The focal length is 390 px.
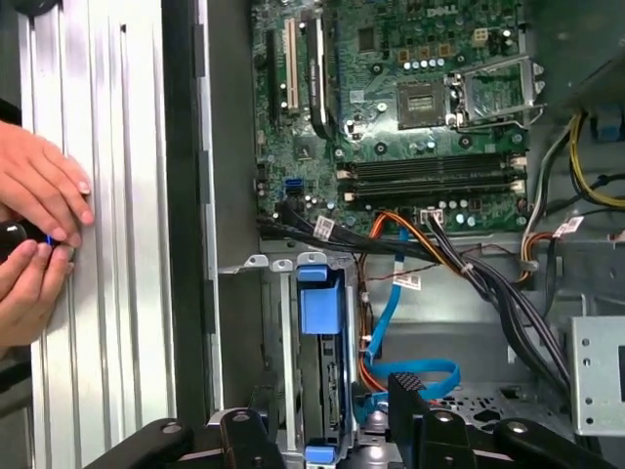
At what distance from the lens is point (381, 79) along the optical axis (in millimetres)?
365

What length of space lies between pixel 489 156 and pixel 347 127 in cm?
13.1

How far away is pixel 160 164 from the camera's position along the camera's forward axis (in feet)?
1.399

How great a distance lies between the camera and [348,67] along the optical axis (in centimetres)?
37.1

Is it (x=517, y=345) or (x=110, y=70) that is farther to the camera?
(x=110, y=70)

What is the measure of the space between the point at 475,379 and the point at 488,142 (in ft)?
0.725

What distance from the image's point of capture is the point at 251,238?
0.357 m

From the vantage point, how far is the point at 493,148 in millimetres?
345

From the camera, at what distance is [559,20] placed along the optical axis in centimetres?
28.5

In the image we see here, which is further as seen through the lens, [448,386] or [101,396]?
[101,396]

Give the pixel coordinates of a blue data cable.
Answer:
[440,365]

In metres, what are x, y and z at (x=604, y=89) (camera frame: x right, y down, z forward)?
(0.207, -0.106, 0.270)

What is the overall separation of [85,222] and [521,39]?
478mm

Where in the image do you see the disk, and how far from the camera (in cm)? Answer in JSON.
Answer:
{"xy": [322, 370], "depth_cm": 23.3}

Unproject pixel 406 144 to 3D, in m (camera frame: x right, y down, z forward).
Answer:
(0.089, -0.089, 0.360)

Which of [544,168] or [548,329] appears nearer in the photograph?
[548,329]

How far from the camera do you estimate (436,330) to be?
371 millimetres

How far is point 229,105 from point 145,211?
18.9cm

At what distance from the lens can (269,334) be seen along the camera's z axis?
394 mm
